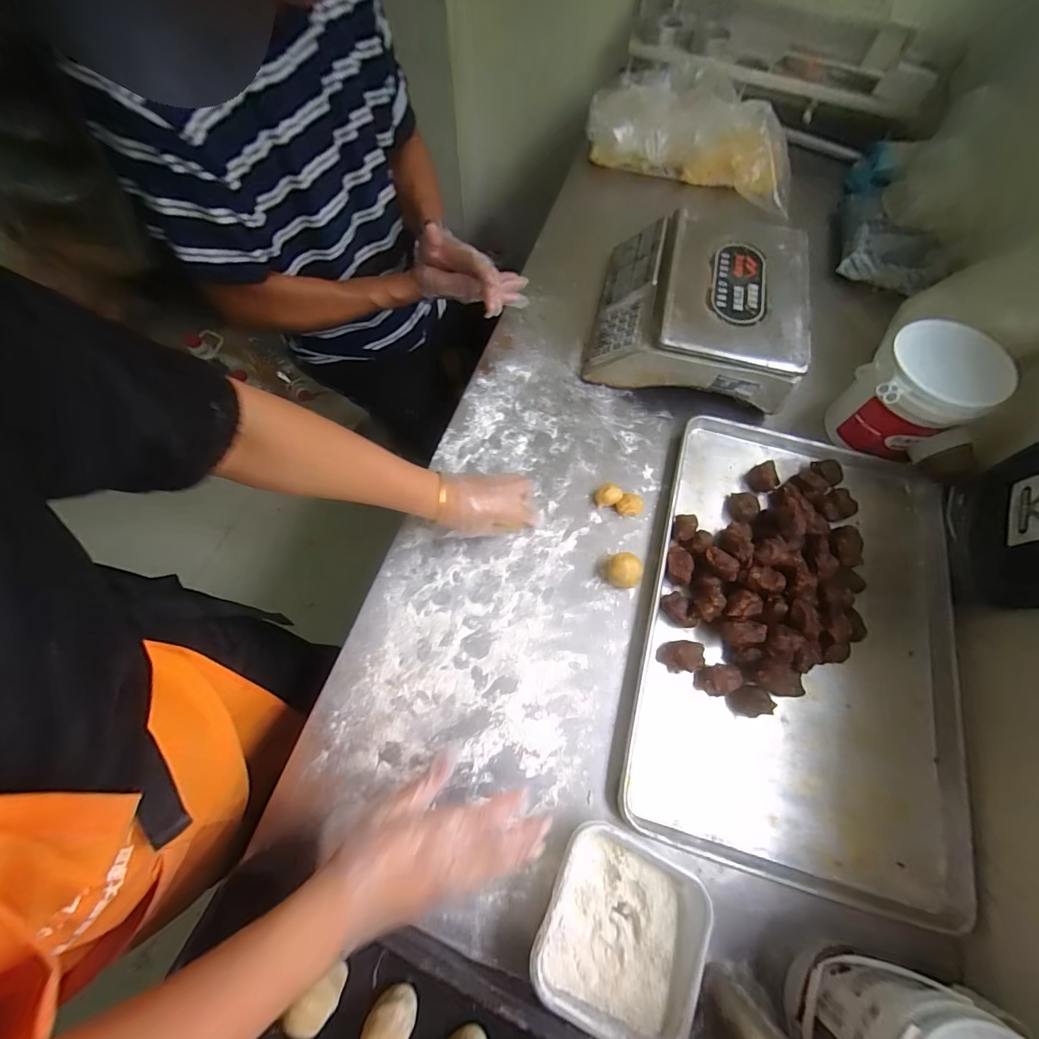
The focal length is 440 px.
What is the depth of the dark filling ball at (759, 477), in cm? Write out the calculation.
Edge pixels: (746, 485), (778, 473)
Actual size ≈ 5.4 cm
Apparent size = √((778 − 746)² + (485 − 473)²) = 34 px
Depth = focal length × actual size / apparent size = 440 × 5.4 / 34 = 69.9 cm
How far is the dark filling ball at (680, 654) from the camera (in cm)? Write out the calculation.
Edge pixels: (656, 657), (704, 657)
Actual size ≈ 6.6 cm
Apparent size = 704 − 656 = 48 px
Depth = focal length × actual size / apparent size = 440 × 6.6 / 48 = 60.5 cm
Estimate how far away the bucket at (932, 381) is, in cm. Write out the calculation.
Edge pixels: (828, 439), (1000, 345)
Actual size ≈ 29.4 cm
Apparent size = √((1000 − 828)² + (439 − 345)²) = 196 px
Depth = focal length × actual size / apparent size = 440 × 29.4 / 196 = 66.0 cm
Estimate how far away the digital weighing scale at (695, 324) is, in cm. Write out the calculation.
Edge pixels: (585, 344), (811, 342)
Actual size ≈ 39.4 cm
Apparent size = √((811 − 585)² + (344 − 342)²) = 226 px
Depth = focal length × actual size / apparent size = 440 × 39.4 / 226 = 76.7 cm
